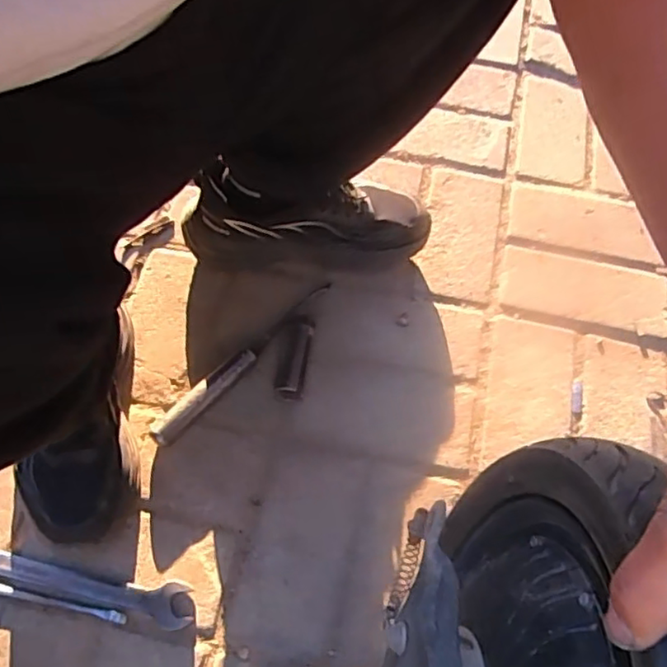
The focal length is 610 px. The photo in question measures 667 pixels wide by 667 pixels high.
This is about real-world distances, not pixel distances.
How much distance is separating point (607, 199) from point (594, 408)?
287 millimetres

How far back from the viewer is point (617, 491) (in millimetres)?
289

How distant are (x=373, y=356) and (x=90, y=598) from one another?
36.1 cm

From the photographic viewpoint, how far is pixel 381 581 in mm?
534

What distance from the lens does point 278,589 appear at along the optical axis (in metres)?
0.534

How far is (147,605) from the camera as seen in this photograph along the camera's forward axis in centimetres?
50.6

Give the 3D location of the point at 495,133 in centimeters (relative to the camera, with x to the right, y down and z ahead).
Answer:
(20.8, -25.6, 82.7)

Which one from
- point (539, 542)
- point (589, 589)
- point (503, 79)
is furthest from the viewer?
point (503, 79)

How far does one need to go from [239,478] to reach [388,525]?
0.149 meters

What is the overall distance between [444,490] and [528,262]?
0.294 metres

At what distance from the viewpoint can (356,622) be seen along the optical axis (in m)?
0.518

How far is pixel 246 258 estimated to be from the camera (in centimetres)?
67.3

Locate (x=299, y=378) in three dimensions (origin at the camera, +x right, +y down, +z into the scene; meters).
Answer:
(-0.035, 0.046, 0.619)

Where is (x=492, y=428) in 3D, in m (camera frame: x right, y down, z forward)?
(0.161, 0.097, 0.621)

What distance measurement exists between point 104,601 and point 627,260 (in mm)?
667

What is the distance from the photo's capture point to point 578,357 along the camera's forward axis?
2.189 feet

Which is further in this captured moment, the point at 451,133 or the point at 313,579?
the point at 451,133

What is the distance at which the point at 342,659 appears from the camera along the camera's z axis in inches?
19.83

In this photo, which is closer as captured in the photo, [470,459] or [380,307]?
[470,459]

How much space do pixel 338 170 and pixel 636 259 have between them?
0.386m

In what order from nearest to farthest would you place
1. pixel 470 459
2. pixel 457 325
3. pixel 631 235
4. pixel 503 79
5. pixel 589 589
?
pixel 589 589
pixel 470 459
pixel 457 325
pixel 631 235
pixel 503 79

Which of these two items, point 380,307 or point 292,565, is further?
point 380,307

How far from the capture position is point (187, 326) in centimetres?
66.1
